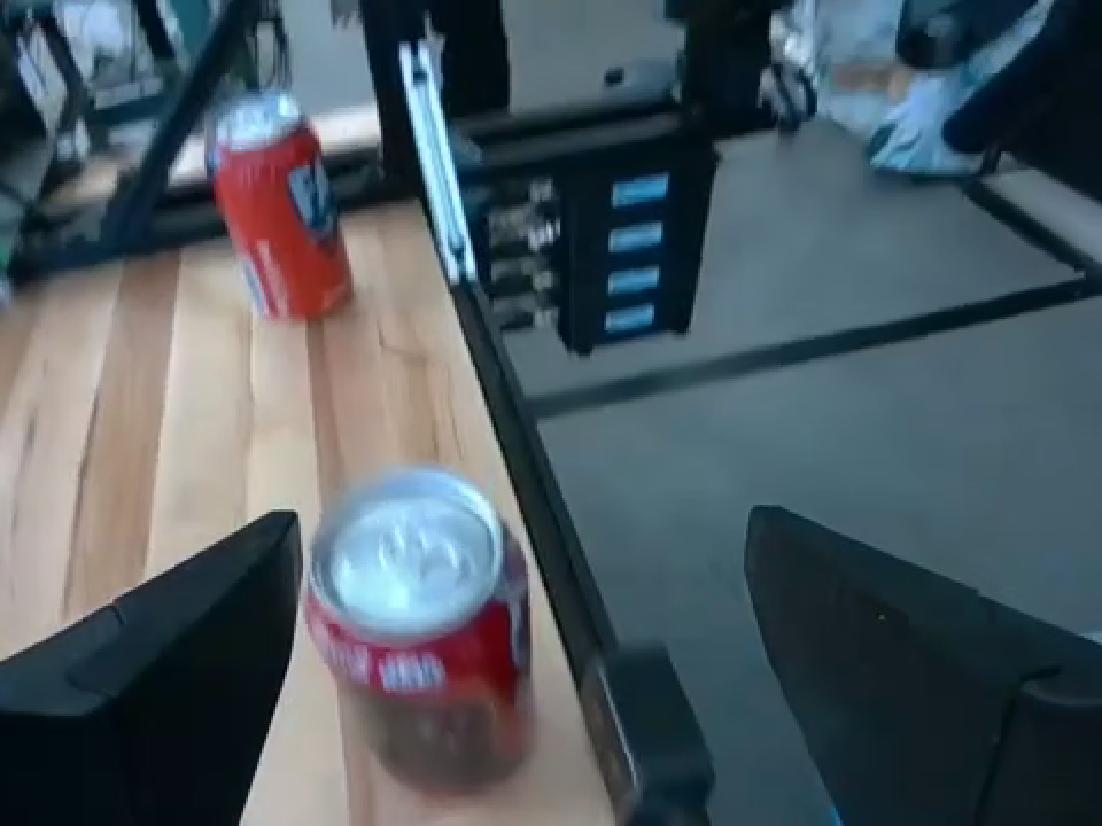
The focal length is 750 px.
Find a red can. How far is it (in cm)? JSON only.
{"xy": [274, 193], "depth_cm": 41.3}
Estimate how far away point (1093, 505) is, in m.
1.28
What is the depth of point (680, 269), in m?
0.64
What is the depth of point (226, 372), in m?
0.46
